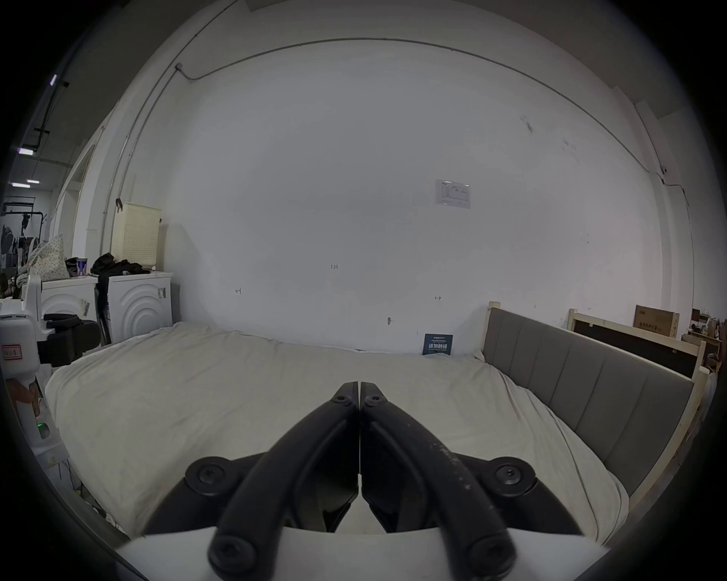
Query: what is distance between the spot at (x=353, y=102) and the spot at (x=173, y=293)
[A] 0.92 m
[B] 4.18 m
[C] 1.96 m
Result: C
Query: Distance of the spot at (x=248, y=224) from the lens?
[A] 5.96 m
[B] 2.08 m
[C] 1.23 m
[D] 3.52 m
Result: C
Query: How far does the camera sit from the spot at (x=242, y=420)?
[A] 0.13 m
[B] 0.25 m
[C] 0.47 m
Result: C
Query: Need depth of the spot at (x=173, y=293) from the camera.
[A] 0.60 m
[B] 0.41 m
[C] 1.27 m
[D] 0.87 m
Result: C
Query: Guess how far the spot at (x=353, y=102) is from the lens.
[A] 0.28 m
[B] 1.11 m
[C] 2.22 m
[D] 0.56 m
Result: B
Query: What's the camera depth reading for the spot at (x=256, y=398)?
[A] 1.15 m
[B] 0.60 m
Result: B
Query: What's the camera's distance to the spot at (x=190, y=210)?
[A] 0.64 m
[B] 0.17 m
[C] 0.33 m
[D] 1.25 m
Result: D
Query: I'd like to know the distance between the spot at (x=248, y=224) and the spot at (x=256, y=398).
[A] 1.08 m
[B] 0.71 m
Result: A
